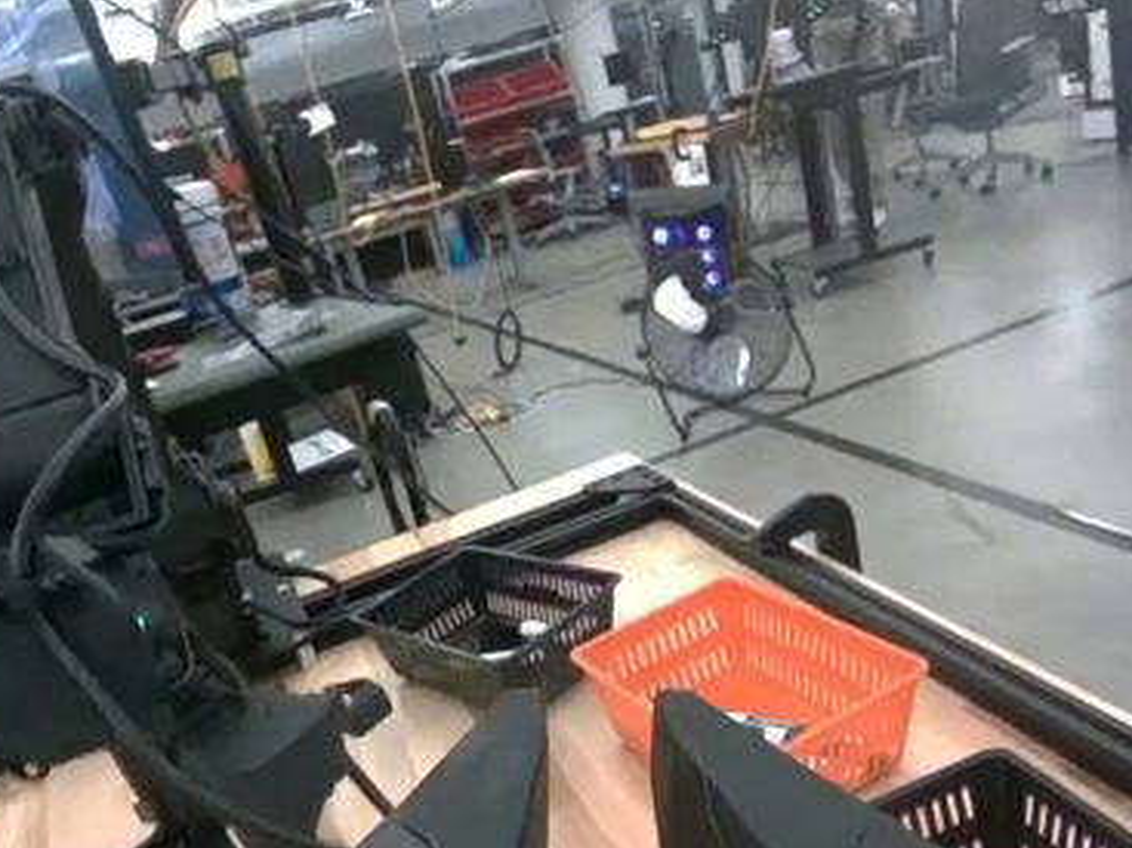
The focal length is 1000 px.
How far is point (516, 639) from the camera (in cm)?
70.2
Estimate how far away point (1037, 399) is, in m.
3.051
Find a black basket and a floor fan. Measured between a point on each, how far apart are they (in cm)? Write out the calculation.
Black basket: at (451, 612), depth ≈ 72.7 cm
Floor fan: at (720, 328), depth ≈ 361.0 cm
Difference across the image ≈ 119.0 cm
Depth difference = 361.0 - 72.7 = 288.3 cm
Total distance = √(difference across the image² + depth difference²) = √(119.0² + 288.3²) = 311.9 cm
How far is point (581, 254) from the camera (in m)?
5.168
